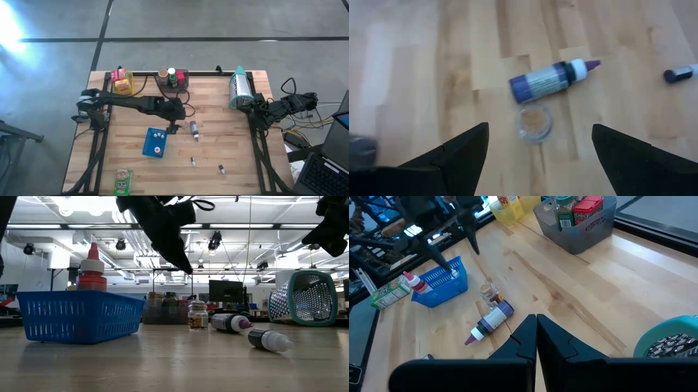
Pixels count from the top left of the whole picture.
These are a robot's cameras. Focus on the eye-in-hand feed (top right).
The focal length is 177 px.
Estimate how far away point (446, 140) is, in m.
0.239
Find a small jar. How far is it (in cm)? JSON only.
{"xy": [535, 121], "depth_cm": 17.6}
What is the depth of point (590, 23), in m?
0.268
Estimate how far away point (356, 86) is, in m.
0.274
